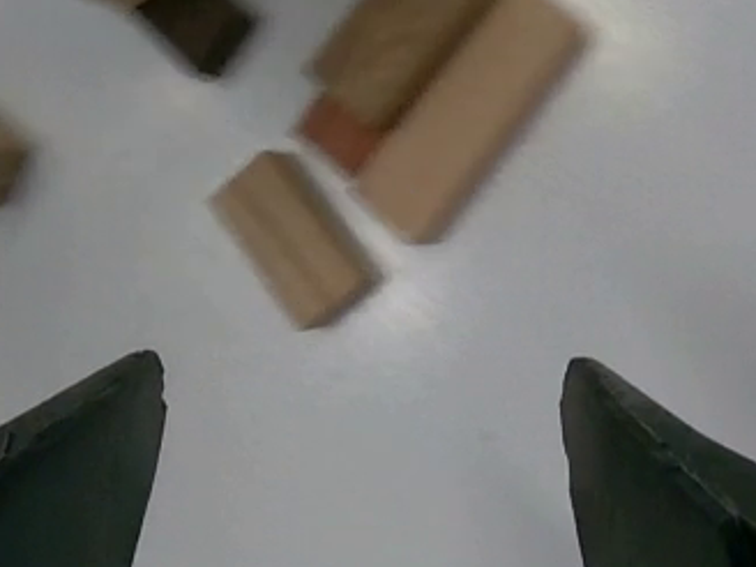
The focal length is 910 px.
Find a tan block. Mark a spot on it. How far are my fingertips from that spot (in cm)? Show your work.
Where the fingertips would meet: pixel (359, 375), depth ≈ 14.9 cm
Tan block: pixel (478, 104), depth ≈ 29.0 cm
Ahead = object depth - fingertip depth = 29.0 - 14.9 = 14.1 cm
Right of the fingertips ≈ 3.3 cm
Down from the fingertips ≈ -6.9 cm
Total distance = √(ahead² + right² + down²) = √(14.1² + 3.3² + (-6.9)²) = 16.0 cm
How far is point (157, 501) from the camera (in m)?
0.351
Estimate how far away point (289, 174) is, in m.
0.319
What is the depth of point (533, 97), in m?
0.289
